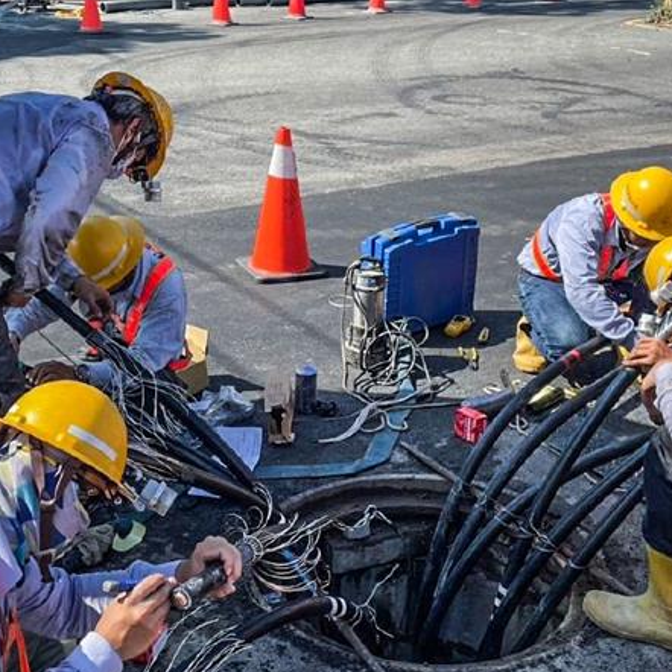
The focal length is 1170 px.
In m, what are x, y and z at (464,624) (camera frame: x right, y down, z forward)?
(0.55, 1.23, 4.99)

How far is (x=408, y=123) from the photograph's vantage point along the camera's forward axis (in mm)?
11641

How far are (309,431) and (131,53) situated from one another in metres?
11.3

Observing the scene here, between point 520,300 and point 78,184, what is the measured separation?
9.13ft

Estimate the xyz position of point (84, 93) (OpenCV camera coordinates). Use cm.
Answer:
(-266, -256, 1253)

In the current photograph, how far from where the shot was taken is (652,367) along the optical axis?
3895 millimetres

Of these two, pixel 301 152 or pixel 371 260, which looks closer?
pixel 371 260

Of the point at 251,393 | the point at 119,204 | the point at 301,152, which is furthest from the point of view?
the point at 301,152

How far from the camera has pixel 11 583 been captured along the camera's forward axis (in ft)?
8.06

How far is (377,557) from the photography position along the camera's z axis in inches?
191

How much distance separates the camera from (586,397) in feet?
14.9

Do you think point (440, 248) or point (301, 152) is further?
point (301, 152)

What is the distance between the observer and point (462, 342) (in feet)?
21.1

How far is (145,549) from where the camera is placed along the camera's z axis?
446 centimetres

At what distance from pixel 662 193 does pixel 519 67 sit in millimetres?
10421

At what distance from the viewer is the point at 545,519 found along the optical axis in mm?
4708

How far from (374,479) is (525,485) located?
0.64 m

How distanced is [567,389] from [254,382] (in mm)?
1556

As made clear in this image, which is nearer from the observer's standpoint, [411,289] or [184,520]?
[184,520]

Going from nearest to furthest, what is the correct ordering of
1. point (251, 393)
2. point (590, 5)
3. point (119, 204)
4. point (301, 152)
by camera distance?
point (251, 393)
point (119, 204)
point (301, 152)
point (590, 5)

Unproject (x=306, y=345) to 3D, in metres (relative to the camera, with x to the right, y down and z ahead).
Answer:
(-0.16, 0.05, 6.29)

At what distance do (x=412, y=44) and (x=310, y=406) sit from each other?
1223 centimetres

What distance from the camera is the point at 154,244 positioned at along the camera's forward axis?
7.80 m
